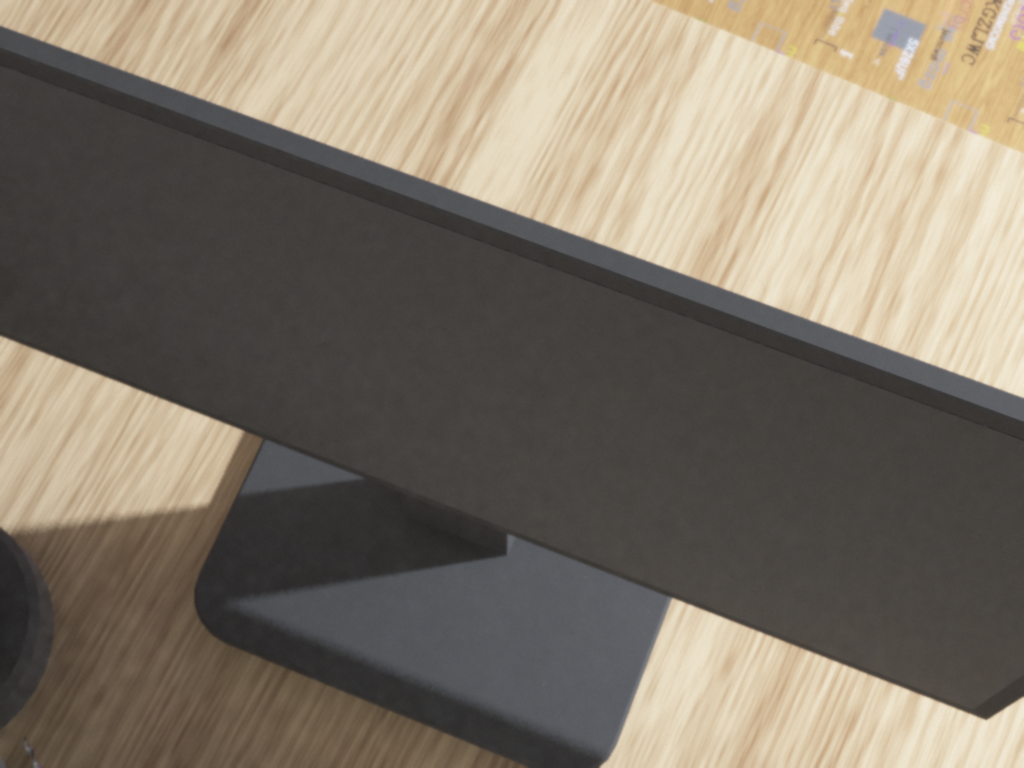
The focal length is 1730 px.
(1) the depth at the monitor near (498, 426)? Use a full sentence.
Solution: From the viewpoint of this photo, the monitor near (498, 426) is 637 millimetres away.
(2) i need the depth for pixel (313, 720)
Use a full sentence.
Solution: Seen from the camera, pixel (313, 720) lies at a depth of 834 millimetres.
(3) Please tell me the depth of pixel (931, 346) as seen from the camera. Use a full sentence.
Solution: Measured from the camera, pixel (931, 346) is 901 millimetres away.
